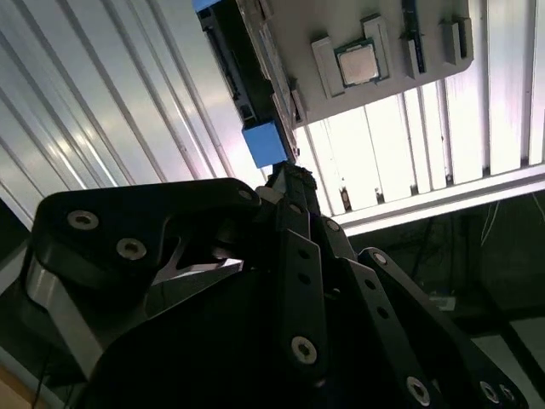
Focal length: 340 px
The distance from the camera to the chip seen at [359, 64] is 310 millimeters.
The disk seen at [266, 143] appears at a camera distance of 204 millimeters.
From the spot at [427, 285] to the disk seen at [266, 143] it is 1587 millimeters.
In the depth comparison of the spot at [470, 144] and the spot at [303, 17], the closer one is the spot at [303, 17].
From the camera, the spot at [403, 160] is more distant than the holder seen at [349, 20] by 79 millimeters.
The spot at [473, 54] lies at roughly 290 millimeters from the camera.
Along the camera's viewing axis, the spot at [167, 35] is 321 millimeters out.
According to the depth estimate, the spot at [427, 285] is 1552 millimeters from the camera.
